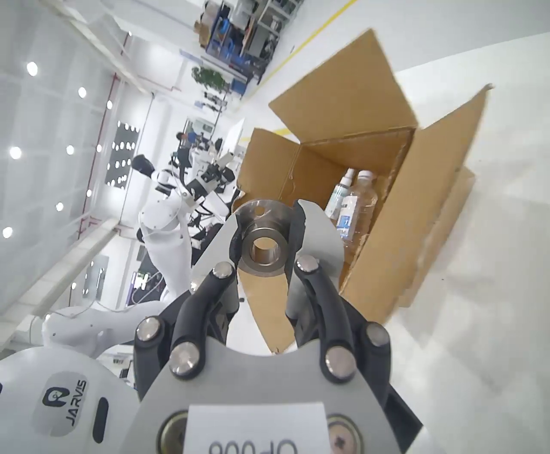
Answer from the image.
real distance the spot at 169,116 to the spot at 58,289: 18.2 ft
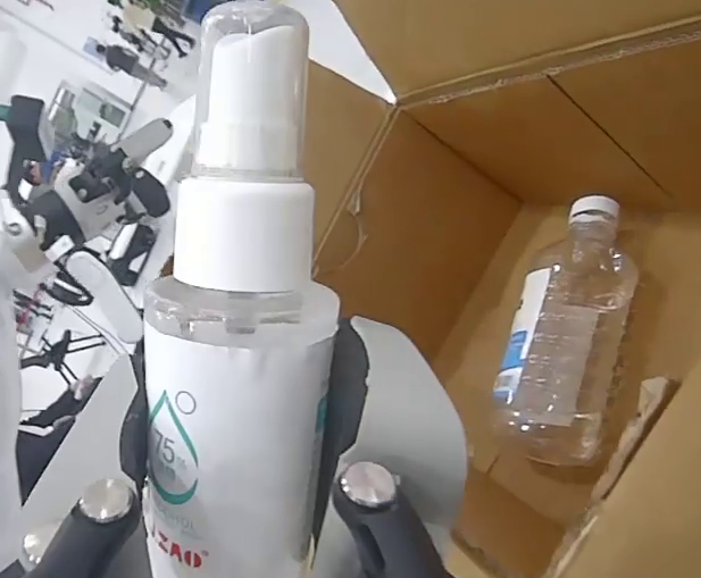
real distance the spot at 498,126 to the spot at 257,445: 1.1 ft
